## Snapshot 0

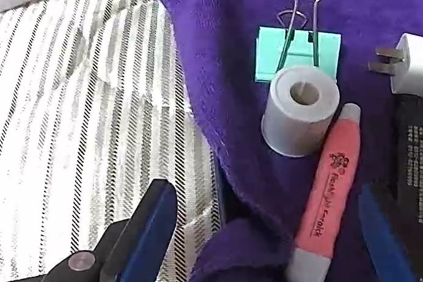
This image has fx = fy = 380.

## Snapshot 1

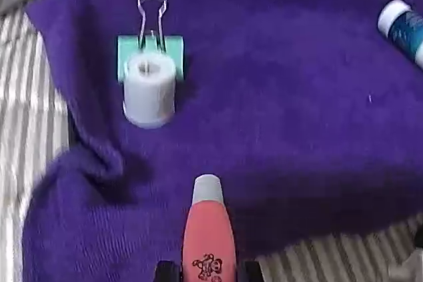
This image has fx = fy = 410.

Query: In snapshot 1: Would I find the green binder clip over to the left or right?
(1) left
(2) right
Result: 1
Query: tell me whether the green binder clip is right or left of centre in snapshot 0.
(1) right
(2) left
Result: 1
